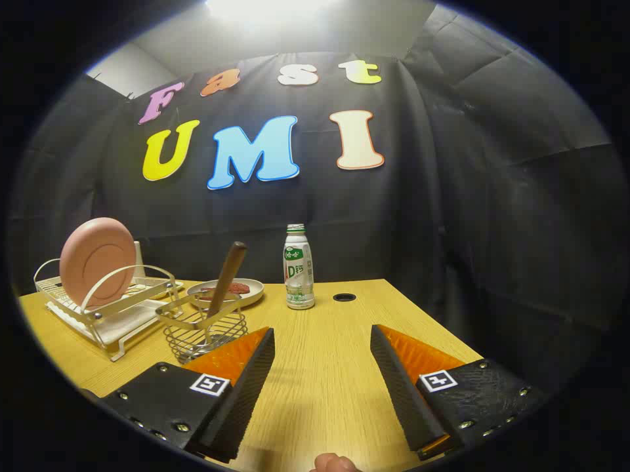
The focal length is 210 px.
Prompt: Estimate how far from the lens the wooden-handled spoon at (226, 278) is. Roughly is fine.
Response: Looks like 17 cm.

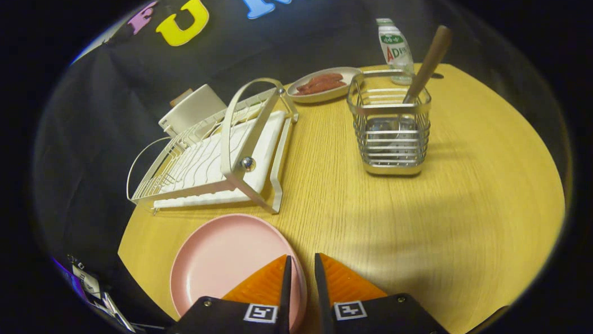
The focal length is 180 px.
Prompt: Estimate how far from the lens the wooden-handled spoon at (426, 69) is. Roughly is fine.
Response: Looks like 10 cm.

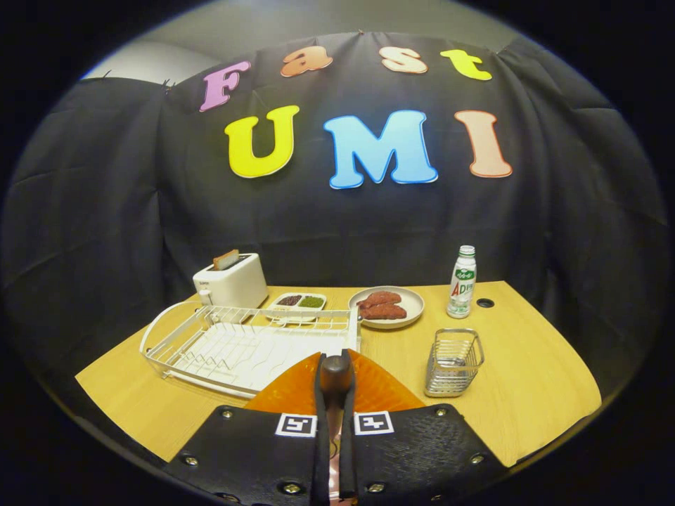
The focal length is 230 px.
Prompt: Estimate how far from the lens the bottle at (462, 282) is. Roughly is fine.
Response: Looks like 47 cm.

